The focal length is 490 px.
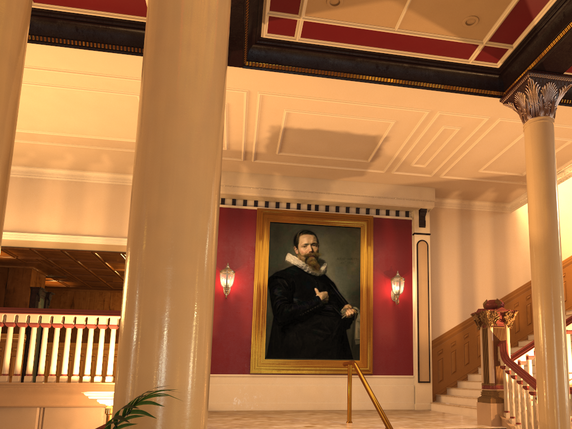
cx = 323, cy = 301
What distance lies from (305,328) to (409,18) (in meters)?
6.06

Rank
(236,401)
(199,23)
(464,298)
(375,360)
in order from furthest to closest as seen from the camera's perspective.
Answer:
1. (464,298)
2. (375,360)
3. (236,401)
4. (199,23)

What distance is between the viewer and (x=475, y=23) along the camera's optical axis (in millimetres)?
5570

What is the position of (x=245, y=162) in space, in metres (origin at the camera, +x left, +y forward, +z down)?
(1.57, 9.46, -2.70)

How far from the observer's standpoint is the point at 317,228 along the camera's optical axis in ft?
34.3

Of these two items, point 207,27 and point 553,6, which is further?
point 553,6

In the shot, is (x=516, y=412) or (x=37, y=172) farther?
(x=37, y=172)

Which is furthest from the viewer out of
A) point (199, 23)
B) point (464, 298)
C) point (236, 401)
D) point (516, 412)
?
point (464, 298)

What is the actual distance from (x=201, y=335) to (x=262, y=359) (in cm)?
805

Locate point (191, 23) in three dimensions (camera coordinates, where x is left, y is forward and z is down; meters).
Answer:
(0.55, 1.97, -1.12)

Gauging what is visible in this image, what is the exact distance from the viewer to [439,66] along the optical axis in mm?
6273

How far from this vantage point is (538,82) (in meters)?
5.97

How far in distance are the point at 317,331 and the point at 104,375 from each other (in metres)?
7.85

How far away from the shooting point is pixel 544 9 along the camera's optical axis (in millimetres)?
5339

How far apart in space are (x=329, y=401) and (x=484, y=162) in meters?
5.60

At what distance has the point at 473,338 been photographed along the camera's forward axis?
11.0m

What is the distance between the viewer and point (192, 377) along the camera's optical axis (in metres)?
1.80

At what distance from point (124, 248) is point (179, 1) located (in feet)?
29.4

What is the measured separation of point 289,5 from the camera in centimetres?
533

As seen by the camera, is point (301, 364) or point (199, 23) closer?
point (199, 23)

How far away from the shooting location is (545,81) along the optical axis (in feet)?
19.6

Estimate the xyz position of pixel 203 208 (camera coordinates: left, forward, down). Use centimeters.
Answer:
(48, 191, -36)

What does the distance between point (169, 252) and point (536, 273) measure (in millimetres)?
5086
